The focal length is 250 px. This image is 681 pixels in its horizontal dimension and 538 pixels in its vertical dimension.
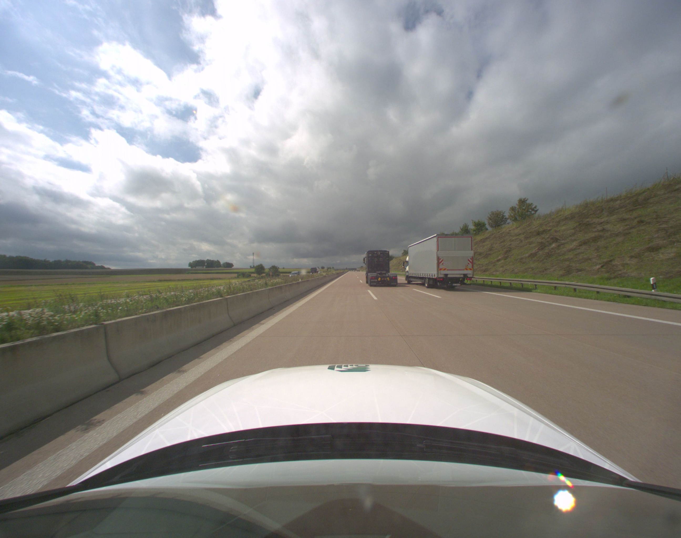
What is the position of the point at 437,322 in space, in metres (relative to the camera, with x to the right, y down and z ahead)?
(2.59, 1.53, 7.15)

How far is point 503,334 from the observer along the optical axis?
5.85 metres

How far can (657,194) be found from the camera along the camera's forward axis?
21497mm

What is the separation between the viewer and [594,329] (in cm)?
627

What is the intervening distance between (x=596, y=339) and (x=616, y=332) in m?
1.26

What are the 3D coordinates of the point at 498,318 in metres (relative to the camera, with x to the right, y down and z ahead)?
(4.62, 1.51, 7.67)

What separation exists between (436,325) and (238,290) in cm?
625

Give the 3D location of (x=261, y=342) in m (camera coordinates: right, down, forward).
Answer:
(-1.79, 1.58, 5.46)

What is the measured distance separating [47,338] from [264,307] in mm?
6805

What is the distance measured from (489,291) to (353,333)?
563 inches

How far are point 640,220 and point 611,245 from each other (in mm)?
3117

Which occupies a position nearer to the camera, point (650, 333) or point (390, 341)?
point (390, 341)

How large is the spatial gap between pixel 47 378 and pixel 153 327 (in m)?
1.63

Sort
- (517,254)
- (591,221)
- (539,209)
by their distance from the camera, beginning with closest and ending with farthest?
1. (591,221)
2. (517,254)
3. (539,209)

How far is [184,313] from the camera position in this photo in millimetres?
5308

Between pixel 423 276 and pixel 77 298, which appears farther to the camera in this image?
pixel 423 276

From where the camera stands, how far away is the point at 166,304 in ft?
17.2

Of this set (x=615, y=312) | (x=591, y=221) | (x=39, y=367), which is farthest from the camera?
(x=591, y=221)

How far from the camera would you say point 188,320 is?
5418mm

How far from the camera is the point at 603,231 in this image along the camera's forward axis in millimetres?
21820

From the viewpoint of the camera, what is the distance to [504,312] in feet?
28.7

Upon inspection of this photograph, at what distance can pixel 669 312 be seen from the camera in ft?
27.9

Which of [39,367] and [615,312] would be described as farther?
[615,312]
